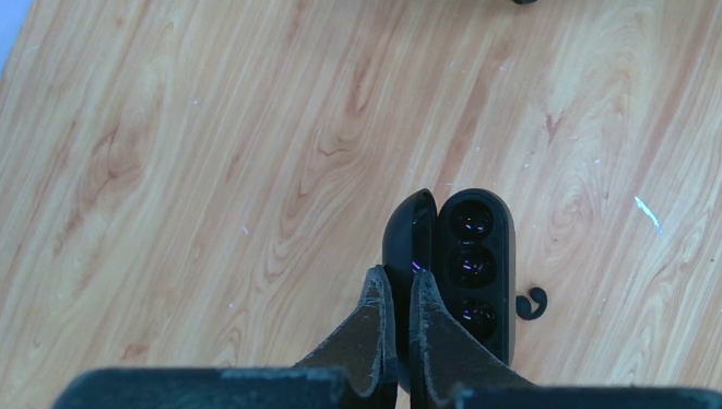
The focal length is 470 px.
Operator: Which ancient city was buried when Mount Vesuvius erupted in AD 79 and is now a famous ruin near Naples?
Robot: Pompeii
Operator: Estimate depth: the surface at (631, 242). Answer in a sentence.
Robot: In this image, the depth of the surface at (631, 242) is roughly 33.9 centimetres.
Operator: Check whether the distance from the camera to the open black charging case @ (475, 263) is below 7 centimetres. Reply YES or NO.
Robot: NO.
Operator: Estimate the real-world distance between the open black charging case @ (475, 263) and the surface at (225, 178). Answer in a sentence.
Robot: In the real scene, the open black charging case @ (475, 263) and the surface at (225, 178) are separated by 32.5 centimetres, point to point.
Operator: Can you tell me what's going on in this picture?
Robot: A dark gripper is reaching over a glossy black case on a light wood-grain surface, with a small curled black piece lying just to the right of the case.
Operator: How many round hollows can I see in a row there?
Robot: There are three round hollows in a row.
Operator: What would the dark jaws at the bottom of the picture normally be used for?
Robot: They are used for gripping and picking up objects.
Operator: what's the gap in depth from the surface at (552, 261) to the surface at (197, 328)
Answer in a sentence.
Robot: The difference in camera distance, the surface at (197, 328) minus the surface at (552, 261), is 6.4 centimetres.
